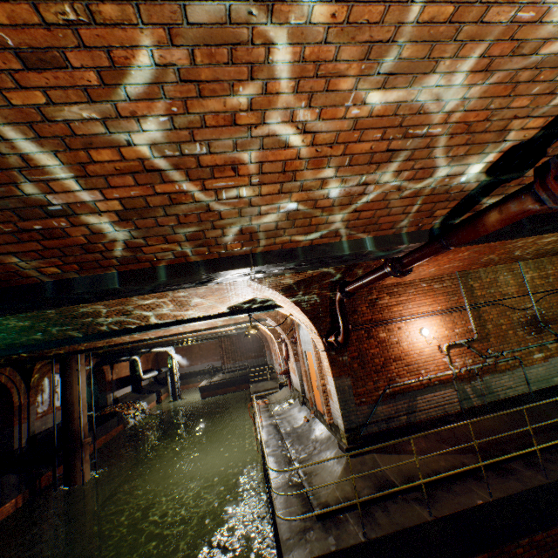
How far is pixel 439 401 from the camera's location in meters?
7.67

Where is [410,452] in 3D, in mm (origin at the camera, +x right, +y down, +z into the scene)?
(3180, 4194, 6762)

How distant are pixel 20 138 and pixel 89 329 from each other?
6555mm

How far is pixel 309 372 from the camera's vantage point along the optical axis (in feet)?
34.3

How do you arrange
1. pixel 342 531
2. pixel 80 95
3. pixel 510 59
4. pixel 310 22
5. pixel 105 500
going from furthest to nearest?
pixel 105 500
pixel 342 531
pixel 510 59
pixel 80 95
pixel 310 22

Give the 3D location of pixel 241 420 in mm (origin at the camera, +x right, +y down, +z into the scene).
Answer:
(-3770, 14084, 27734)

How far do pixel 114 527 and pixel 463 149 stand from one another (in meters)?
22.0

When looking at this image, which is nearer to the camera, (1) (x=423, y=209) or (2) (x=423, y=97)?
(2) (x=423, y=97)

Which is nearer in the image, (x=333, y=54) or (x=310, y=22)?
(x=310, y=22)

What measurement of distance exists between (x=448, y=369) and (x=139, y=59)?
9.30m

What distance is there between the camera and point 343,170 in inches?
79.0

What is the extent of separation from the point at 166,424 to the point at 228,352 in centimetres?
1060

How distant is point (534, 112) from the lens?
185cm

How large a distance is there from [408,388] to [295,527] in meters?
4.36

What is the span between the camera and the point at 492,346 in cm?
821

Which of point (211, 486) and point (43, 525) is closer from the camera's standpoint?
point (43, 525)

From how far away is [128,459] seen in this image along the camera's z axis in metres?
20.9

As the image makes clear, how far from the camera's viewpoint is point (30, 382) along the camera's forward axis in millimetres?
15094

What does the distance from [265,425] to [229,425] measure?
1841 cm

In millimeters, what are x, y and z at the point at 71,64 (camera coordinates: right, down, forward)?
(-810, -834, 1087)

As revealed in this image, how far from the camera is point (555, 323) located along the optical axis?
28.3ft

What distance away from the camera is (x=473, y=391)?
25.8 feet

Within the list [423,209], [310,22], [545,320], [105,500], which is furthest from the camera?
[105,500]
